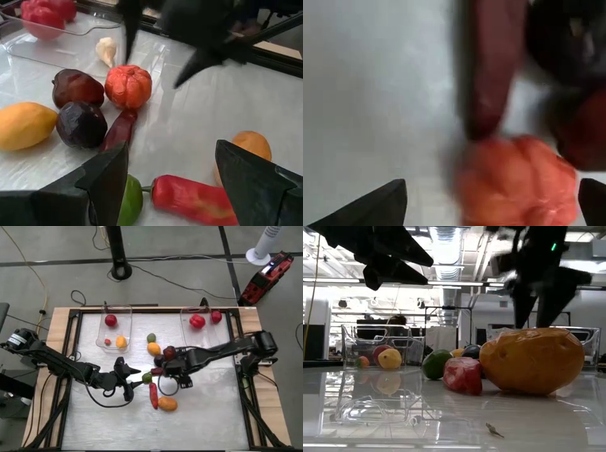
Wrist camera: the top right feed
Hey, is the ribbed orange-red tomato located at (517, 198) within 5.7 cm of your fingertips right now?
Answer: Yes
